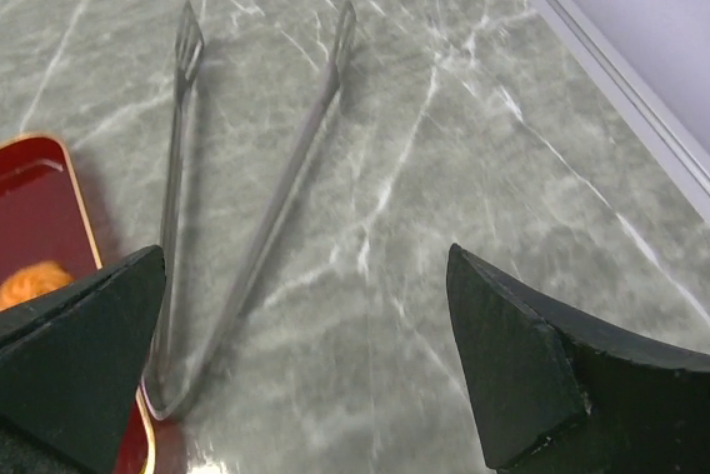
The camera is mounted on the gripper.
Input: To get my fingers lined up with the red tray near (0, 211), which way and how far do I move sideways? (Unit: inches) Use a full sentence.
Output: Laterally, the red tray near (0, 211) lies away from the gripper tips by 7.7 in left.
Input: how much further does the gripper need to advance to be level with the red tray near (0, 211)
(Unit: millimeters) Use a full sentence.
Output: Ignoring sideways offset, the red tray near (0, 211) is ahead of the fingertips along the gripper's pointing direction by 107 mm.
